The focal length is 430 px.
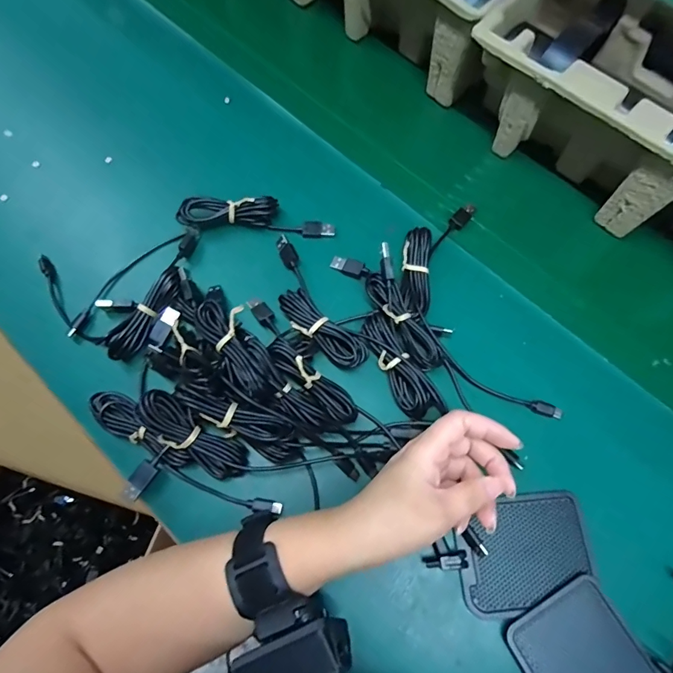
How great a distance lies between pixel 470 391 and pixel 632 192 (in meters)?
0.22

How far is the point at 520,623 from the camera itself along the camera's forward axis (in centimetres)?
30.4

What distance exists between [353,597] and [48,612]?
0.656 feet

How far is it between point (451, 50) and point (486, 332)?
0.28 m

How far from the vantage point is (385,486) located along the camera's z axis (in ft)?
0.89

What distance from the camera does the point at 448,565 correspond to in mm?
312

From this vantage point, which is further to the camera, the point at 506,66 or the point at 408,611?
the point at 506,66

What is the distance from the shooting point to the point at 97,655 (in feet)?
0.86

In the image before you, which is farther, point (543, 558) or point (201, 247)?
point (201, 247)

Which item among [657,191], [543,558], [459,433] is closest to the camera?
[459,433]

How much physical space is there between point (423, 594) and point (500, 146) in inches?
16.39

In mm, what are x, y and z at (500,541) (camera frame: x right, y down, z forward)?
(122, 154, 324)

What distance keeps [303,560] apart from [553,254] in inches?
14.65

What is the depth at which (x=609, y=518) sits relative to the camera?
1.105 ft

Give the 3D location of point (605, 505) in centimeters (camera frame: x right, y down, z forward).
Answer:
(21.0, 13.2, 34.0)

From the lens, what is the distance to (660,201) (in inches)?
14.30

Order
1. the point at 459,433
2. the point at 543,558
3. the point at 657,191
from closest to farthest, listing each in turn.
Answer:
the point at 459,433 → the point at 543,558 → the point at 657,191

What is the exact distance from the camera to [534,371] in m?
0.37

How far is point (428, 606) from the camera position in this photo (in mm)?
314

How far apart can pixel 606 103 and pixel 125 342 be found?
434 millimetres

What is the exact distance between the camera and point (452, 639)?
0.31 metres

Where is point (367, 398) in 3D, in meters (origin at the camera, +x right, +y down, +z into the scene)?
(0.026, 0.052, 0.368)

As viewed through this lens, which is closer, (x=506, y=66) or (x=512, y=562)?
(x=512, y=562)
